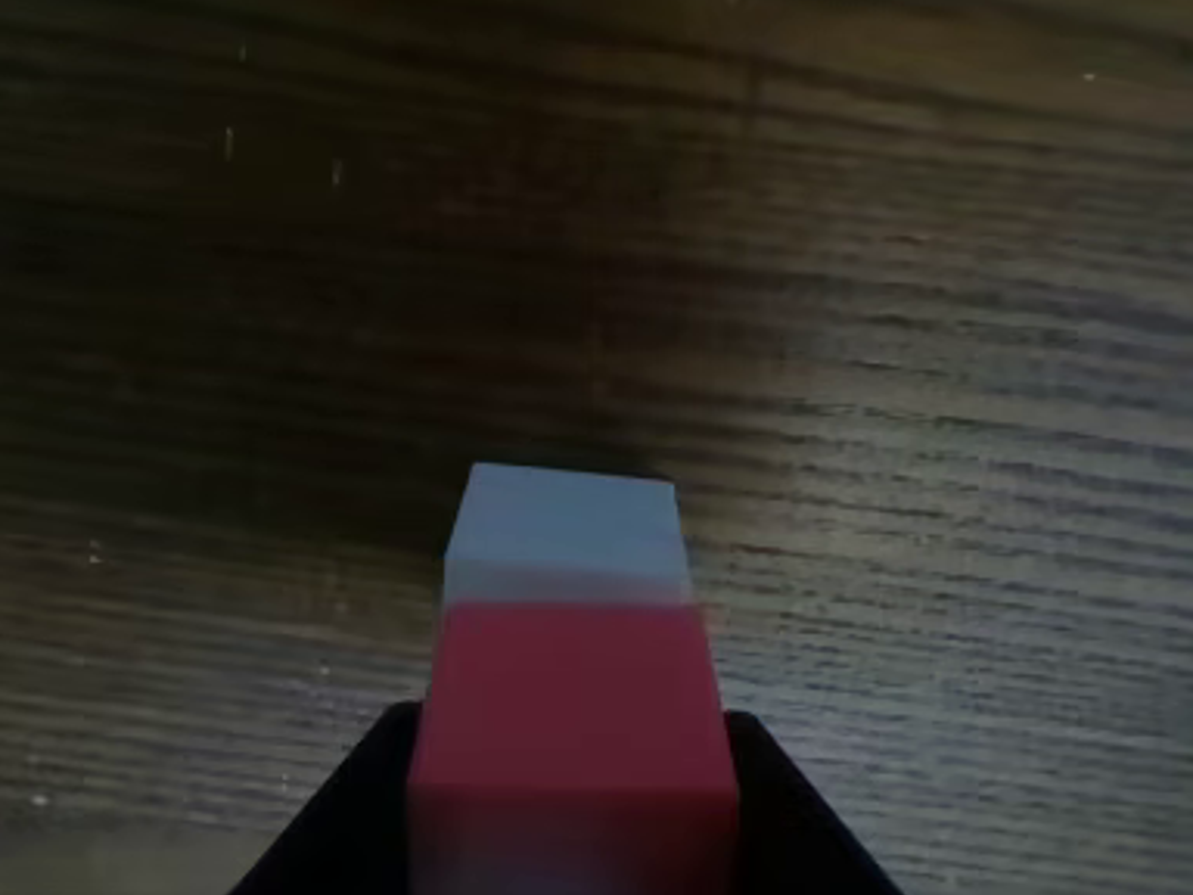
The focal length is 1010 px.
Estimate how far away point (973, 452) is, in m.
0.127
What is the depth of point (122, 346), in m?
0.126
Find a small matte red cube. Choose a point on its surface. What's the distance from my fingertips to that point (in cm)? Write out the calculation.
Where the fingertips would meet: pixel (561, 773), depth ≈ 9.6 cm
Small matte red cube: pixel (570, 775), depth ≈ 8.0 cm
Ahead = object depth − fingertip depth = 8.0 − 9.6 = -1.6 cm
Right of the fingertips ≈ 0.1 cm
Down from the fingertips ≈ -0.6 cm
Straight-line distance = √(ahead² + right² + down²) = √((-1.6)² + 0.1² + (-0.6)²) = 1.7 cm
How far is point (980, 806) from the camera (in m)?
0.143
